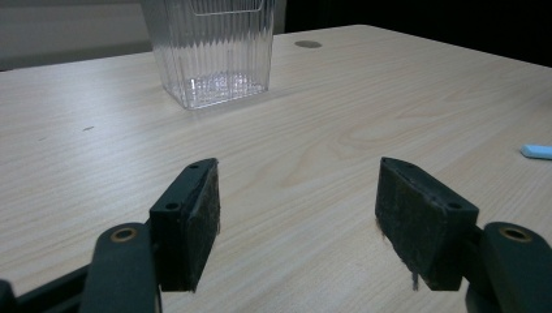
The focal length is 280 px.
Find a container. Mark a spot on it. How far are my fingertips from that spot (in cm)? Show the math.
Where the fingertips would meet: pixel (300, 175), depth ≈ 11.4 cm
Container: pixel (210, 34), depth ≈ 24.3 cm
Ahead = object depth − fingertip depth = 24.3 − 11.4 = 12.9 cm
Right of the fingertips ≈ -6.6 cm
Down from the fingertips ≈ -11.3 cm
Straight-line distance = √(ahead² + right² + down²) = √(12.9² + (-6.6)² + (-11.3)²) = 18.4 cm
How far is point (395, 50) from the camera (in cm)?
48.9
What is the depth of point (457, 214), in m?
0.067
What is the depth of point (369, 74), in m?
0.376
